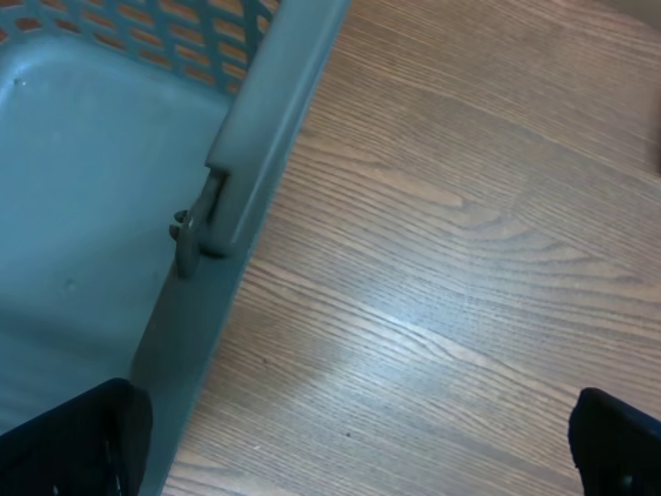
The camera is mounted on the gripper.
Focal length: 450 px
[INFO] Up or down in image to aim the gripper at the grey basket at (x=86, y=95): up
[INFO] the grey basket sideways correction (millimetres): 230 left
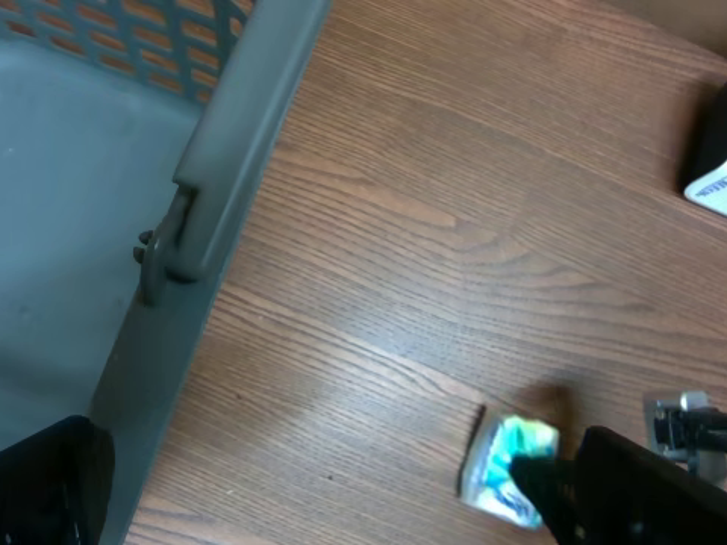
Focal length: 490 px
[INFO] Up or down in image to aim the gripper at the grey basket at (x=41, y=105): up
[INFO] the grey basket sideways correction (millimetres): 230 left
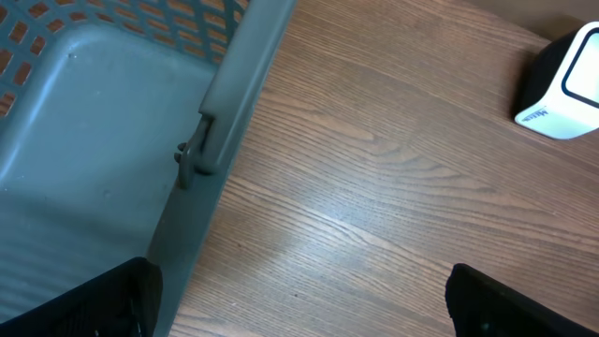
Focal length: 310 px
[INFO] Up or down in image to aim the gripper at the grey basket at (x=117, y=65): up
[INFO] the grey basket sideways correction (millimetres): 230 left
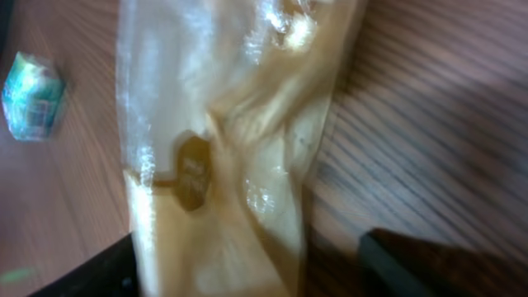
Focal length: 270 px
[INFO] Up or down in image to aim the gripper at the green packet: up
[INFO] the green packet sideways correction (millimetres): 217 left
